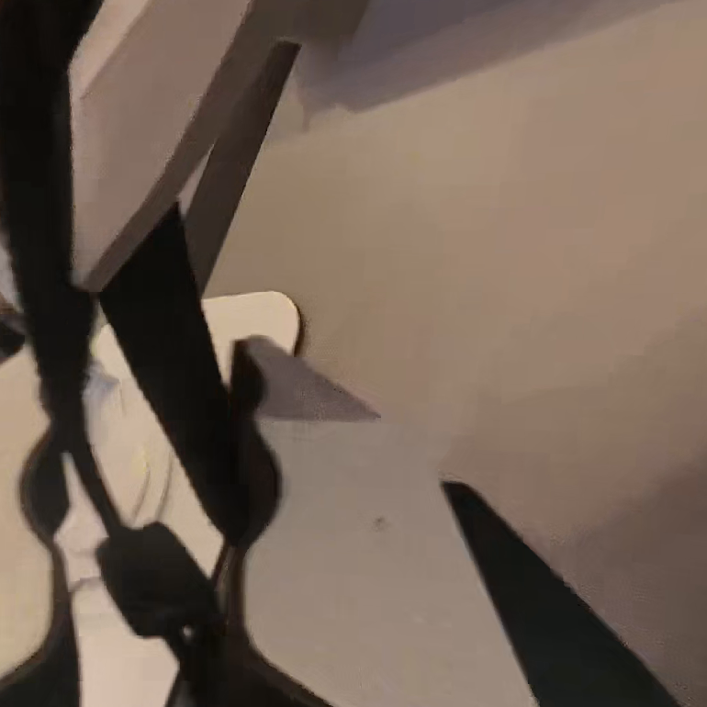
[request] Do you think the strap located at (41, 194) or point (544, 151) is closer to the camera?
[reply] the strap located at (41, 194)
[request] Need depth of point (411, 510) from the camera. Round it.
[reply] 9 cm
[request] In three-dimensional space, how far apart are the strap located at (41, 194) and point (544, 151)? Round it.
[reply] 25 cm
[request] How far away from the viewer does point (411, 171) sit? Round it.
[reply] 35 cm
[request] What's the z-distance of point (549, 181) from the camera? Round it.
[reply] 30 cm
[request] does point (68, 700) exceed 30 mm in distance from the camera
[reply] yes
